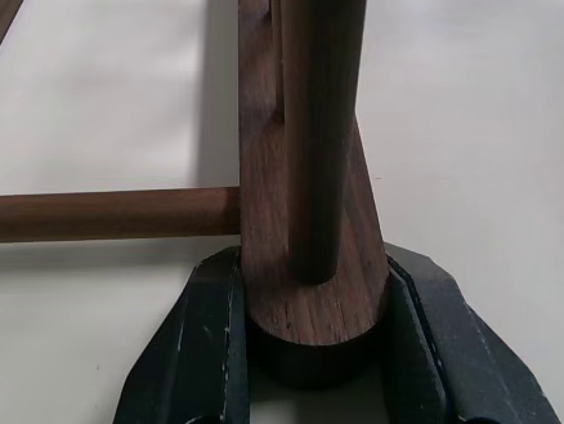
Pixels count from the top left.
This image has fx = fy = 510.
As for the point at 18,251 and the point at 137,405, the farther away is the point at 18,251.
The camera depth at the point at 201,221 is 0.10 meters.
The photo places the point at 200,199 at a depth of 0.10 meters.
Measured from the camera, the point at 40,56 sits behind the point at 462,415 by 0.10 meters.
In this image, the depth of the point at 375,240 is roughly 0.09 meters.
